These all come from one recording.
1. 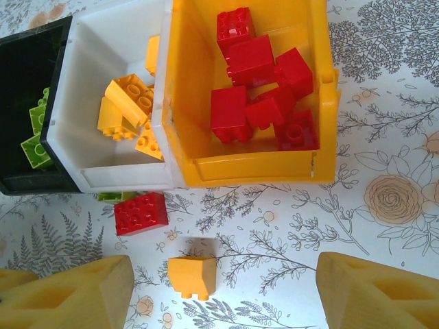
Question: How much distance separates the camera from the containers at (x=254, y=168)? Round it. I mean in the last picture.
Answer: Around 21 centimetres.

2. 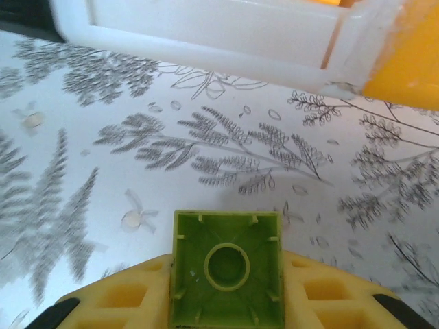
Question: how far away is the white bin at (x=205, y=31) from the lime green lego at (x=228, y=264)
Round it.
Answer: Around 8 centimetres.

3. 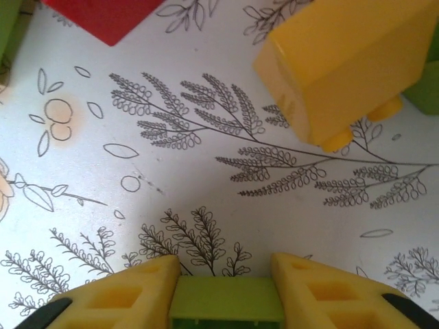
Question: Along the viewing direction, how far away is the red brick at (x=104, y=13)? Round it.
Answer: Around 7 centimetres.

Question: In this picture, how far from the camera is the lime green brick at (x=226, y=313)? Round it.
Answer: Around 8 centimetres.

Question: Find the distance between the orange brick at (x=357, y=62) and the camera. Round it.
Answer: Around 5 centimetres.

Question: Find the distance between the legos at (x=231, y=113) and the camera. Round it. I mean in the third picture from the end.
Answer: Around 23 centimetres.

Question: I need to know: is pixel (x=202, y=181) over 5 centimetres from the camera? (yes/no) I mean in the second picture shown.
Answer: Yes.

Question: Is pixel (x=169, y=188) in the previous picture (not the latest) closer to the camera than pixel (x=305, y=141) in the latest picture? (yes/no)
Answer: No.

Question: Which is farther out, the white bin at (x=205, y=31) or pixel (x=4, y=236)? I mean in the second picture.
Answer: Pixel (x=4, y=236).

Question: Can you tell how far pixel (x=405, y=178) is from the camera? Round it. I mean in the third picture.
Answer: Around 9 centimetres.

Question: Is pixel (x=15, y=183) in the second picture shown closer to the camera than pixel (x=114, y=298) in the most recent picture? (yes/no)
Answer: No.

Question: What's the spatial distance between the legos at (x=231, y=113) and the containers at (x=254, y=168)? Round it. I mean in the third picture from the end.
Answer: Around 5 centimetres.

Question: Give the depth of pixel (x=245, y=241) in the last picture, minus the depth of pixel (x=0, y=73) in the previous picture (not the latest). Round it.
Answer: -5 centimetres.

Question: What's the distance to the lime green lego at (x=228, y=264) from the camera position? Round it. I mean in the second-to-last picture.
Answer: Around 8 centimetres.

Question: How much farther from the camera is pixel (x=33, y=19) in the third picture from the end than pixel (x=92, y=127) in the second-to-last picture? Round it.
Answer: 32 centimetres.

